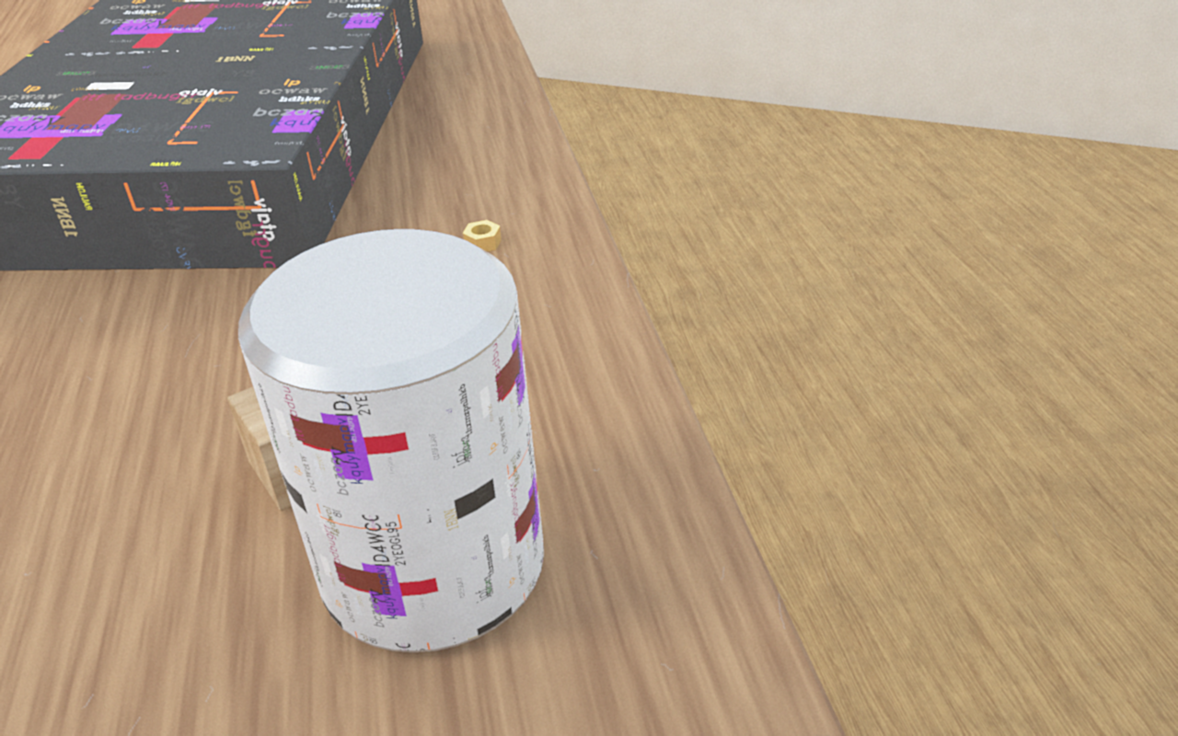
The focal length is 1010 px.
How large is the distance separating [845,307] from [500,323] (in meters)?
1.848

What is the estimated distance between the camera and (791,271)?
2136 millimetres

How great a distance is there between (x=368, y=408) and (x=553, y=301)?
219 mm

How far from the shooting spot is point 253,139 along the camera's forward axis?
0.482 meters

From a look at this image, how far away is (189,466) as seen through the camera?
1.247ft

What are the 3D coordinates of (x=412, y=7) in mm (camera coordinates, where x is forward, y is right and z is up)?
(693, -122, 248)

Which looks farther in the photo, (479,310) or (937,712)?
(937,712)

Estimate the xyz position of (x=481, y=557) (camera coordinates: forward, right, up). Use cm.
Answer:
(28.9, -3.1, -5.4)

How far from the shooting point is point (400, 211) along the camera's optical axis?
0.530 metres

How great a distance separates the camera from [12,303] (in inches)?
18.74

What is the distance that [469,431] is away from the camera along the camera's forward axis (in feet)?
0.858

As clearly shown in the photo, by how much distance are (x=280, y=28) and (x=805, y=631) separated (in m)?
1.103

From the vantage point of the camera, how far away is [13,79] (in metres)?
0.558

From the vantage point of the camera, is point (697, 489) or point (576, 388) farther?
point (576, 388)

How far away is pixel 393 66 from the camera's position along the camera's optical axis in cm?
64.1

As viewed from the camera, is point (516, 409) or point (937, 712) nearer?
point (516, 409)

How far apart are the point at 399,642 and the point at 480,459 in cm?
7.2
